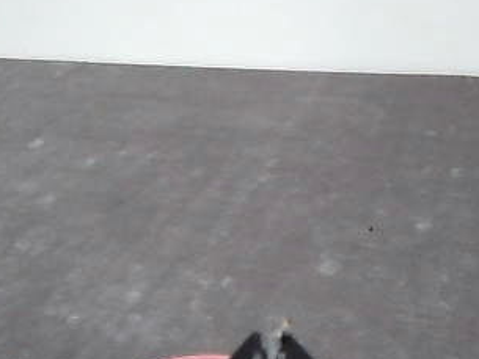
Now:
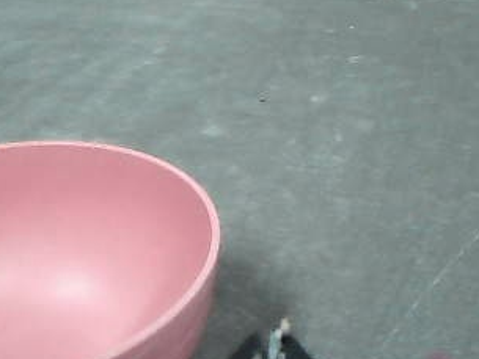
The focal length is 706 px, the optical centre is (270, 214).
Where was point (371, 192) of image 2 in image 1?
[478, 348]
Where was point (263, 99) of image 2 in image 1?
[371, 227]
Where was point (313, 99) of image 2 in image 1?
[418, 227]
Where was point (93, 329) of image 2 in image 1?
out of view
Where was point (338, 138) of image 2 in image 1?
[444, 279]
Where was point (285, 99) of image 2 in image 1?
[392, 227]
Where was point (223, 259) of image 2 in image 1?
out of view
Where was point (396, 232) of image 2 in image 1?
out of view
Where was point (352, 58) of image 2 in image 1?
[454, 171]
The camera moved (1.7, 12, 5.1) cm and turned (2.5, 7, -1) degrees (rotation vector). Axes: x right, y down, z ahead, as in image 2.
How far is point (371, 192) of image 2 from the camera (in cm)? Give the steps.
In image 1: (478, 348)
Lens distortion: small
Without the rotation = (478, 348) rotated by (-2.5, -7, 1) degrees = (386, 379)
Parallax in y = 379 - 192 = 187 px
Pixels from centre = 379 - 214 = 165 px
Depth = (focal length * move down - pixels from centre * move ahead) / parallax = (706 * 12 - 165 * 5.1) / 187 = (8472 - 841.5) / 187 = 7630.5 / 187 = 40.8 cm
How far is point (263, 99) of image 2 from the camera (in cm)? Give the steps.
In image 1: (371, 227)
Lens distortion: small
Without the rotation = (371, 227) rotated by (-2.5, -7, 1) degrees = (284, 259)
Parallax in y = 259 - 99 = 160 px
Pixels from centre = 259 - 214 = 45 px
Depth = (focal length * move down - pixels from centre * move ahead) / parallax = (706 * 12 - 45 * 5.1) / 160 = (8472 - 229.5) / 160 = 8242.5 / 160 = 51.5 cm
